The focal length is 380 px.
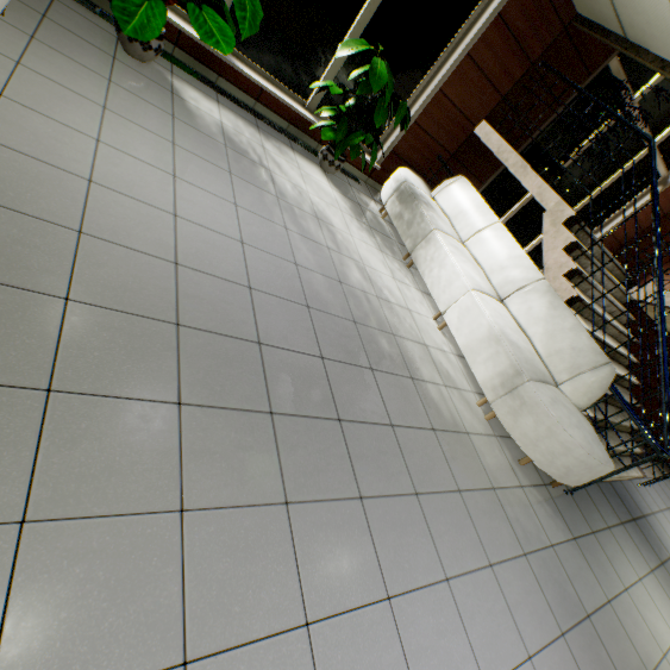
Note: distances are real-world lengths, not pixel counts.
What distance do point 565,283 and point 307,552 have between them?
4223 mm

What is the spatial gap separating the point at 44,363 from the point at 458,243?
449cm

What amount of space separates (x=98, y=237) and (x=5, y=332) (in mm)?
802

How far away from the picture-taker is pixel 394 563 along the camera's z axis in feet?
6.53

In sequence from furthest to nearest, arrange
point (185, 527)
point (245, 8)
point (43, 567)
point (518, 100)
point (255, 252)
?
point (518, 100) > point (245, 8) > point (255, 252) > point (185, 527) > point (43, 567)

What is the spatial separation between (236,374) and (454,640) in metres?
1.84

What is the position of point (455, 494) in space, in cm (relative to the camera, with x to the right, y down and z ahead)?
(88, 116, 268)

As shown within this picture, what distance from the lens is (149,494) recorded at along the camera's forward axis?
151 cm

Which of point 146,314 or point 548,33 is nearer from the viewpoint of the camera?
point 146,314

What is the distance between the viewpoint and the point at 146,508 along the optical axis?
147cm

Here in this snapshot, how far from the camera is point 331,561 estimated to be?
5.86ft

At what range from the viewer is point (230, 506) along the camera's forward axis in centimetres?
167

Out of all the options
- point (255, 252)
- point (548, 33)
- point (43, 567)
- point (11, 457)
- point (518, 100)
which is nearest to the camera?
point (43, 567)

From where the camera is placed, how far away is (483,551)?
248cm

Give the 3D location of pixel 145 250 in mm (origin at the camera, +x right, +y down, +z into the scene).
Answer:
(-1123, -498, 2342)

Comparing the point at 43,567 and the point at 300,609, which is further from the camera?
the point at 300,609

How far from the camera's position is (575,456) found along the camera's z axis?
10.7ft

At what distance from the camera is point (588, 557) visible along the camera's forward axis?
10.8 feet

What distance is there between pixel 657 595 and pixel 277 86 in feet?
23.9

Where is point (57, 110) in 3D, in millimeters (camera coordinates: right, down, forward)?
(-1827, -1480, 2663)

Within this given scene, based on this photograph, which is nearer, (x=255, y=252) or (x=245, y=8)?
(x=255, y=252)

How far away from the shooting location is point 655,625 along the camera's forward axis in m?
3.26

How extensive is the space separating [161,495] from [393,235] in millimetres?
4756
